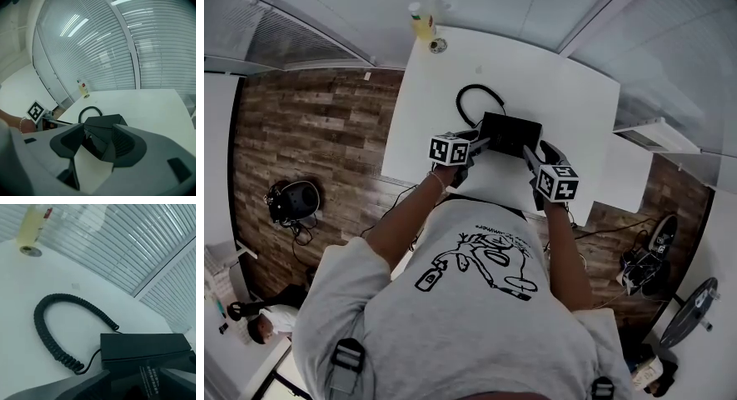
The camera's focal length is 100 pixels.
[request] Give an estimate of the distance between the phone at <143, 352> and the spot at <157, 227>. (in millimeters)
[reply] About 453 millimeters
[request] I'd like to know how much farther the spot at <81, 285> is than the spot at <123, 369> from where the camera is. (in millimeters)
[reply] About 190 millimeters
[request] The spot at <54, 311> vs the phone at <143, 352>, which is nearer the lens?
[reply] The phone at <143, 352>
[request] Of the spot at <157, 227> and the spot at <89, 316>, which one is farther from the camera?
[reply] The spot at <157, 227>
